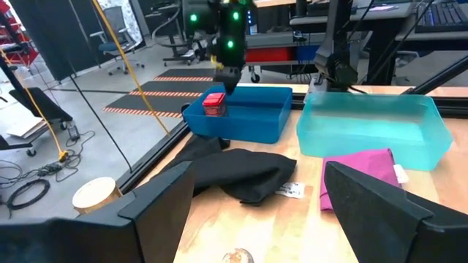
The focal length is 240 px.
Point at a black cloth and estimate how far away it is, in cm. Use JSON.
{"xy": [249, 172], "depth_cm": 41.3}
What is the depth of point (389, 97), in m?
0.533
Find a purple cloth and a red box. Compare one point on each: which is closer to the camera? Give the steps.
Purple cloth: at (373, 161), depth ~ 38.3 cm
Red box: at (215, 99), depth ~ 61.8 cm
Compare the depths: 38.3 < 61.8
Answer: purple cloth
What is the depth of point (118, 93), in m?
3.678
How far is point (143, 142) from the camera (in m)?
2.343
